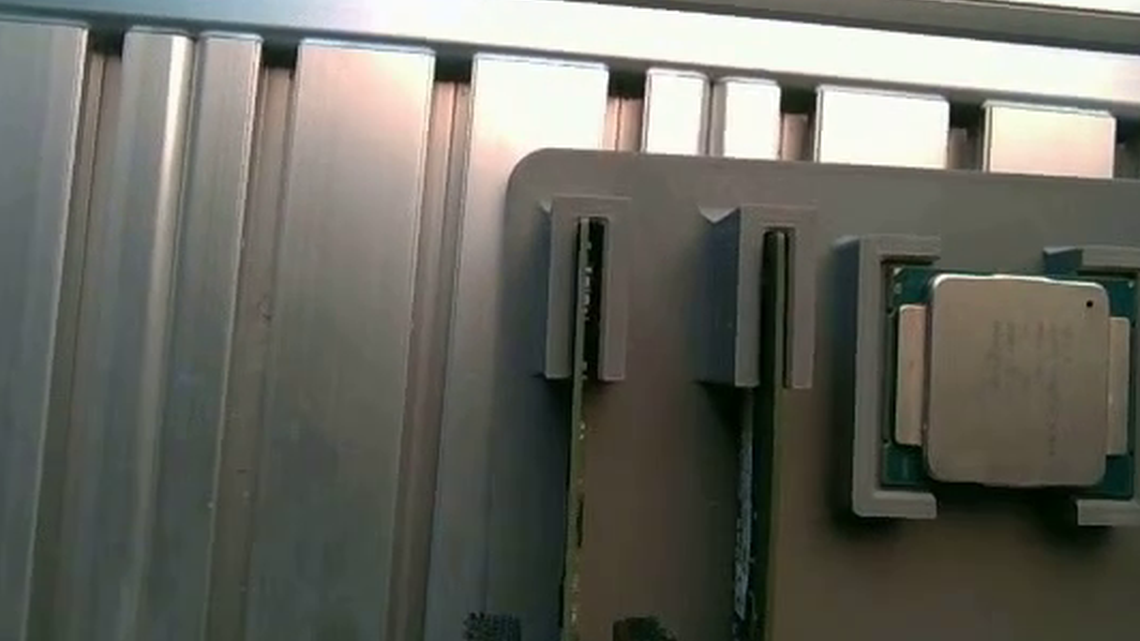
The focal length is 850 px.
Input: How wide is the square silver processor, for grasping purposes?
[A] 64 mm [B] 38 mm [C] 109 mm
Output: B
